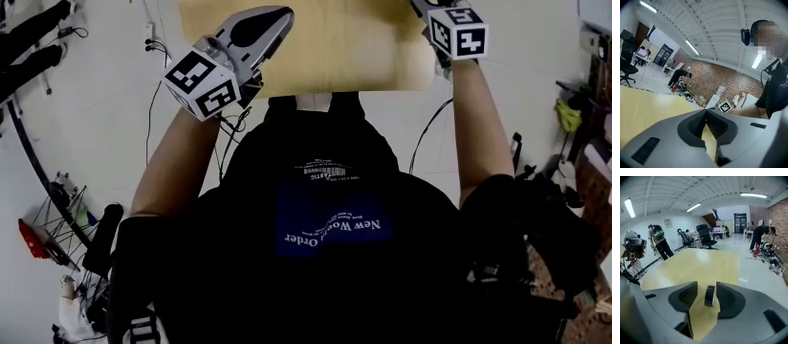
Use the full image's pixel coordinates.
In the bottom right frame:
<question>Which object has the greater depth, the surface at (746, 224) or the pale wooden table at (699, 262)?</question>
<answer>The surface at (746, 224).</answer>
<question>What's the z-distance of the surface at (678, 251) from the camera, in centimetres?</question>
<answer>306.5 cm.</answer>
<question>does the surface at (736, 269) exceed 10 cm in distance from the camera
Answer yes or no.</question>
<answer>Yes.</answer>
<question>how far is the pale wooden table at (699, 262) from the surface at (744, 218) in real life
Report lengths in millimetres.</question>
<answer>8554 mm.</answer>
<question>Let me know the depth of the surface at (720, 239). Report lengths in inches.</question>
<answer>145.1 in.</answer>
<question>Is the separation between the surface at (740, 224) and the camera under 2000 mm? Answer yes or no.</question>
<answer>No.</answer>
